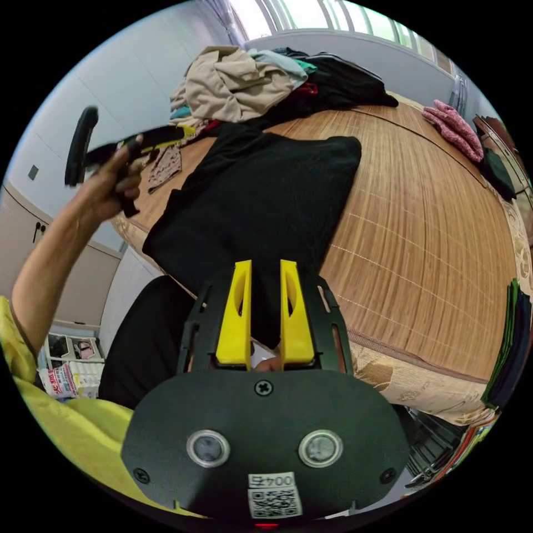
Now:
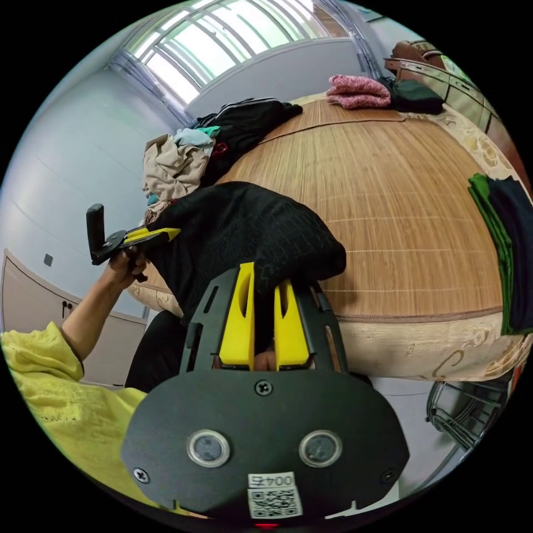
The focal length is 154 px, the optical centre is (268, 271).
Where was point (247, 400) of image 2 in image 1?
on the gripper
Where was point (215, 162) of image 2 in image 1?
[297, 99]
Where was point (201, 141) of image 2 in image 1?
[292, 69]
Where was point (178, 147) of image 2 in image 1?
[256, 61]
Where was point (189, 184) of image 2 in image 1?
[248, 108]
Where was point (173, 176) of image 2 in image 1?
[231, 90]
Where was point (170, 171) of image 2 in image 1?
[229, 83]
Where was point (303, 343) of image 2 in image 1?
moved
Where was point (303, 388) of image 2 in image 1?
on the gripper
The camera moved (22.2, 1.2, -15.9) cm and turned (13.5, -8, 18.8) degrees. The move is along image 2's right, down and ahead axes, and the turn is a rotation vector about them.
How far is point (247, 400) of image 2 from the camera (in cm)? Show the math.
In image 1: it moves with the camera, so can't triangulate
Depth by eye ~ 4.1 cm
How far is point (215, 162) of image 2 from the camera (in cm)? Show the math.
In image 1: (297, 99)
Lens distortion: too large to triangulate
Depth by eye ~ 60.2 cm
